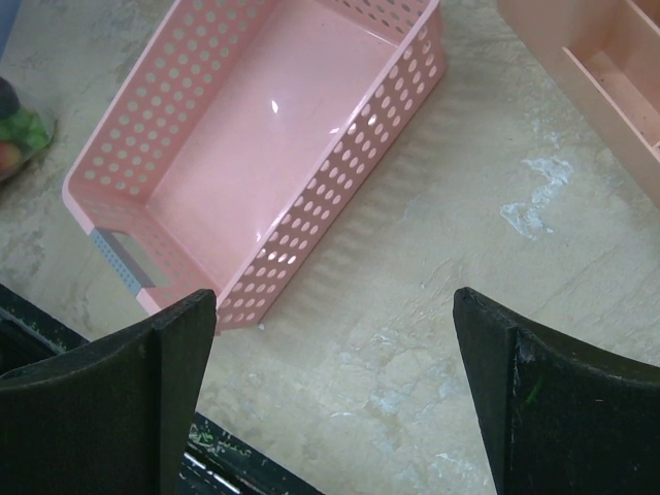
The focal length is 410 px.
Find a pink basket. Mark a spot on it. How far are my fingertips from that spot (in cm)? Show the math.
Where the fingertips would meet: pixel (333, 296), depth ≈ 15.0 cm
Pink basket: pixel (258, 108), depth ≈ 38.8 cm
Ahead = object depth − fingertip depth = 38.8 − 15.0 = 23.8 cm
Right of the fingertips ≈ -7.4 cm
Down from the fingertips ≈ -15.4 cm
Distance = √(ahead² + right² + down²) = √(23.8² + (-7.4)² + (-15.4)²) = 29.3 cm
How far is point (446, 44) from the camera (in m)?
0.322
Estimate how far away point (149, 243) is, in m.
0.367
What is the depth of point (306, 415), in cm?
32.6
